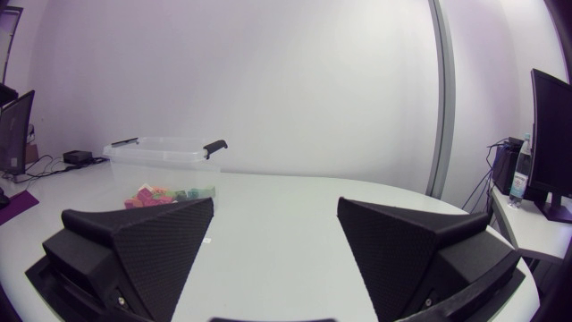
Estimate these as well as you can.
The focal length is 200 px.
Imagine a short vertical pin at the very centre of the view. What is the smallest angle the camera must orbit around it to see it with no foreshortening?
14 degrees.

